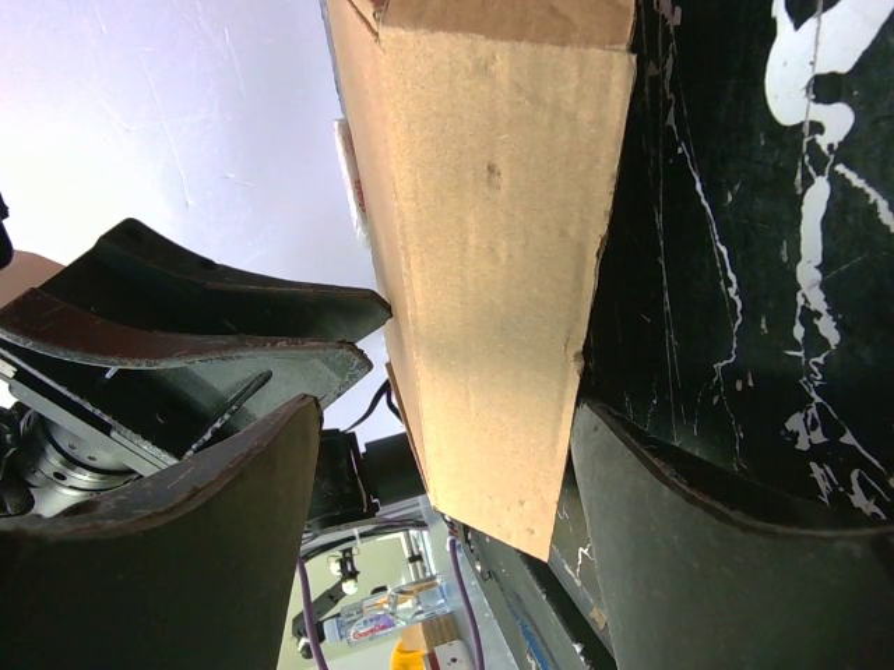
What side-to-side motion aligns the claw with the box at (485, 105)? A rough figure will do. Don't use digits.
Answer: right eight millimetres
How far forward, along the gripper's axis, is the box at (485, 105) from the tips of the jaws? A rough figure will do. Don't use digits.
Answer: fifteen millimetres
